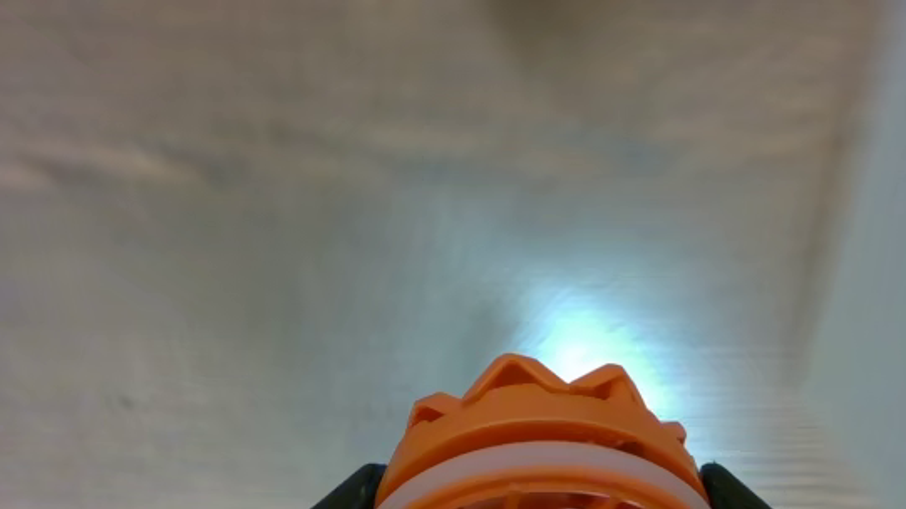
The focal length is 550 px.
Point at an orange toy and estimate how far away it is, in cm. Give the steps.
Location: (541, 499)
Edge pixels: (384, 478), (699, 478)
Size in pixels = 699 - 384 = 315 px
Physical size ~ 4.3 cm
Distance = focal length * physical size / size in pixels = 550 * 4.3 / 315 = 7.5 cm
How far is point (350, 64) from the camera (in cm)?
18.3
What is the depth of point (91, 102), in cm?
19.0
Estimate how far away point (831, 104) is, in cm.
18.5
